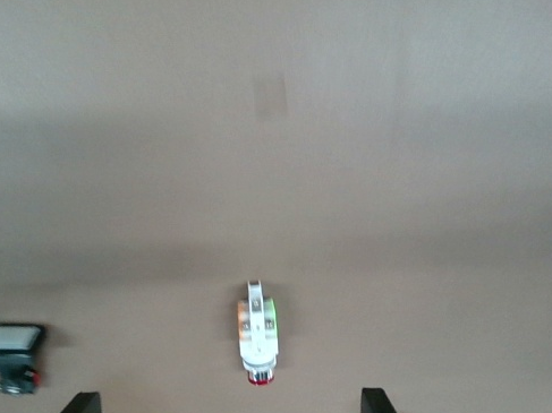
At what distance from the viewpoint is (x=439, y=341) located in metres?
0.393

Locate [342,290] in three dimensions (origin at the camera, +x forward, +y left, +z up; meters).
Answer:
(0.370, -0.056, -0.071)

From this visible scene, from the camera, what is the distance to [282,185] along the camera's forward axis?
0.342 meters

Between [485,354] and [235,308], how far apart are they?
23.7cm

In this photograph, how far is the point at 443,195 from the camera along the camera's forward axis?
358 millimetres

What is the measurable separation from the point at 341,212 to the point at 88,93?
0.207 metres

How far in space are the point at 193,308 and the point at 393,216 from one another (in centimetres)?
18.1

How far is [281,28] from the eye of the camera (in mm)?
313

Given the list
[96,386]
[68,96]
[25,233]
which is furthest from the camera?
[96,386]

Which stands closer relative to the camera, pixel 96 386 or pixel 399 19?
pixel 399 19

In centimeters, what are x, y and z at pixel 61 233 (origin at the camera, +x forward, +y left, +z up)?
(33.4, 16.6, -2.1)

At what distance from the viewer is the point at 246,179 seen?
1.109ft

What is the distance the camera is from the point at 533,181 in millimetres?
363

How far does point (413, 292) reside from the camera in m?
0.378

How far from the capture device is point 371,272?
0.369 meters

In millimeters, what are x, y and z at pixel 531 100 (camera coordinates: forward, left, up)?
(345, -194, 81)

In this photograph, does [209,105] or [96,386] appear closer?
[209,105]

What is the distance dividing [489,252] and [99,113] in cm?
33.1

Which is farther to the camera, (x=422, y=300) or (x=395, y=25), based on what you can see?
(x=422, y=300)

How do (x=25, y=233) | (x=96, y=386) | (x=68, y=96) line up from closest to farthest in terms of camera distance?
(x=68, y=96) → (x=25, y=233) → (x=96, y=386)

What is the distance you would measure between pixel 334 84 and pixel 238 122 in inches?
2.97

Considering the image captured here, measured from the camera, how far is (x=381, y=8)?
317 mm

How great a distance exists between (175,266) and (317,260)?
0.382 feet
